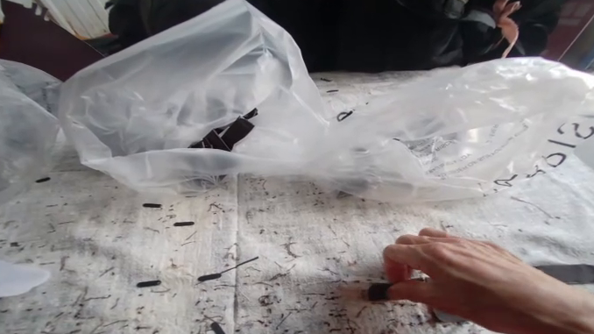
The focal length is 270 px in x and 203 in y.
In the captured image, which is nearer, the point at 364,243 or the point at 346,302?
the point at 346,302

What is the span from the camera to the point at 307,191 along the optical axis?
0.32 metres

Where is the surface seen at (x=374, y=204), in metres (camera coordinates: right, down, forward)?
(0.086, 0.056, 0.300)

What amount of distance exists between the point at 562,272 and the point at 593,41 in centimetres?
249.1

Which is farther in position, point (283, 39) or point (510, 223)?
point (510, 223)

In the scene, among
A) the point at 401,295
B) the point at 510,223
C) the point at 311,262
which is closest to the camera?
the point at 401,295

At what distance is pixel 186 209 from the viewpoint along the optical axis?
28.8 centimetres

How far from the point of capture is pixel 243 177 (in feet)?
1.12

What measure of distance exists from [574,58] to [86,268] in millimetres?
2679

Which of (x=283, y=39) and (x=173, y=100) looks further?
(x=173, y=100)

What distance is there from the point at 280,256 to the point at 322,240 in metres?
0.05

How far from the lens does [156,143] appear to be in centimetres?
31.0

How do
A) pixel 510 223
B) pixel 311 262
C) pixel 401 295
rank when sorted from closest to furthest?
pixel 401 295 < pixel 311 262 < pixel 510 223

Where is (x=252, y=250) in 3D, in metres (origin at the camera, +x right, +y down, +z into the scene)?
(-0.042, 0.106, 0.246)

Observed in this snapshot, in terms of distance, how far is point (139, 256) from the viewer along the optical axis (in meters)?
0.23

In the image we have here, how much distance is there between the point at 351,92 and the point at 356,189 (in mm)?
295

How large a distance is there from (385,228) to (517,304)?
0.467 feet

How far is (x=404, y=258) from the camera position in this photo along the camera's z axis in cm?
19.1

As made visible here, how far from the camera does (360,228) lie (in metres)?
0.27

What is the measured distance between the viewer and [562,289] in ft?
0.46

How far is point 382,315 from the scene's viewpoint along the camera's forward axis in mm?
203

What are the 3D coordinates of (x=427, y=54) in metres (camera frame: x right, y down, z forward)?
(0.242, -0.266, 0.586)

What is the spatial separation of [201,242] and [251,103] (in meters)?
0.22
